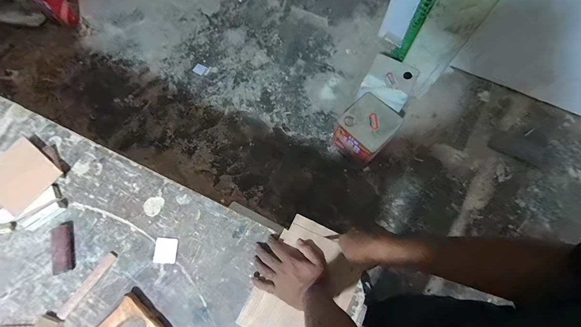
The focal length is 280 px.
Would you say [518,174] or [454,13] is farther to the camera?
[518,174]

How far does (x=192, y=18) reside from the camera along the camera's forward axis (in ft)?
6.14

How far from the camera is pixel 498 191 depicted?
1.47 m

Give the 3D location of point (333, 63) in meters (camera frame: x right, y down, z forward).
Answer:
(0.262, -0.615, 1.741)

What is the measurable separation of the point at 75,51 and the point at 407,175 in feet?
6.93

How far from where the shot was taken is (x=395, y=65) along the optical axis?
1.44m

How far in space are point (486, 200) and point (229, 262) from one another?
4.625 ft

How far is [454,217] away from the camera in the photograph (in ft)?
4.69

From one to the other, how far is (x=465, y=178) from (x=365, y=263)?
4.310ft

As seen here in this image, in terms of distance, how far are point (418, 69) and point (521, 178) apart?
0.81 metres

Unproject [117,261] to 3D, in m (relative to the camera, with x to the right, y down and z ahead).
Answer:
(-0.375, 0.214, 0.617)

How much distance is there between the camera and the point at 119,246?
2.063 ft

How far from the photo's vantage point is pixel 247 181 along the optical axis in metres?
1.51

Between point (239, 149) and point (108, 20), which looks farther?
point (108, 20)

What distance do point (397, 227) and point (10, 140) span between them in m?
1.46

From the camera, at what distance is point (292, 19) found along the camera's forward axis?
6.153 ft

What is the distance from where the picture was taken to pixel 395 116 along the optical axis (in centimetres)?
137.3

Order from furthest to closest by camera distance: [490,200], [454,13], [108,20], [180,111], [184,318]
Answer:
[108,20], [180,111], [490,200], [454,13], [184,318]

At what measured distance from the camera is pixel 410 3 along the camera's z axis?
5.162 ft

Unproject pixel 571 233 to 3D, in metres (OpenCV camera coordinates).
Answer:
(1.389, 0.348, 1.404)

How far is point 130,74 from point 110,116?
294 millimetres

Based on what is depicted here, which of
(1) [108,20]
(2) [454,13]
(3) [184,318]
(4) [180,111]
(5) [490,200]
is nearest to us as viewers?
(3) [184,318]

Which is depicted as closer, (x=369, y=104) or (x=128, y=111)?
(x=369, y=104)
